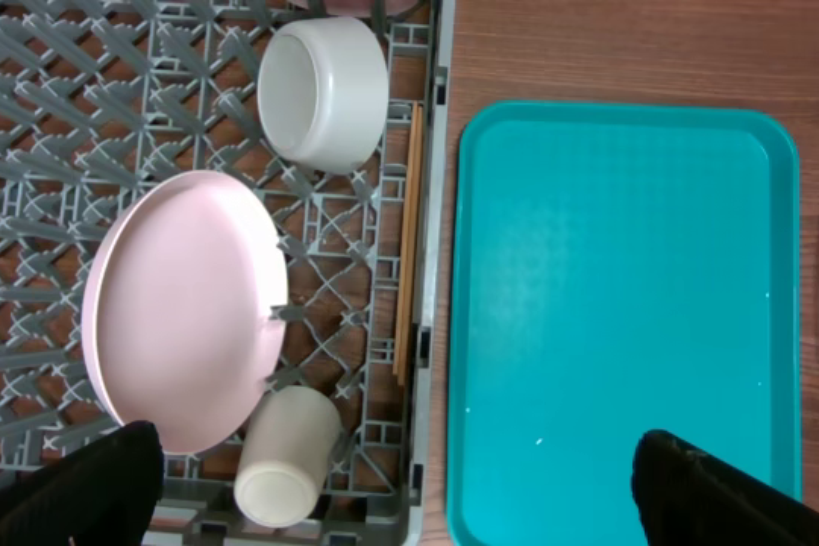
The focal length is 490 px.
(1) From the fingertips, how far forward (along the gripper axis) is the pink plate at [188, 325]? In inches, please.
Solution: 8.2 inches
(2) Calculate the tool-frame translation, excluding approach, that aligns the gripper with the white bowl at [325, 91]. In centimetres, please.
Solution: left 5.0 centimetres, up 3.8 centimetres
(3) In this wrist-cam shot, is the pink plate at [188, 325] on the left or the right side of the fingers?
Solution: left
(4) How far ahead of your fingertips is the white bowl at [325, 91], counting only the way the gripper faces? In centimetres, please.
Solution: 27.5 centimetres
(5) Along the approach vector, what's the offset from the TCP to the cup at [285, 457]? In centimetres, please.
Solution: 17.4 centimetres
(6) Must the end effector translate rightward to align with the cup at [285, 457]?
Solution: no
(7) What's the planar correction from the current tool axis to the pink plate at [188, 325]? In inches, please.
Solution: left 5.6 inches, down 4.1 inches
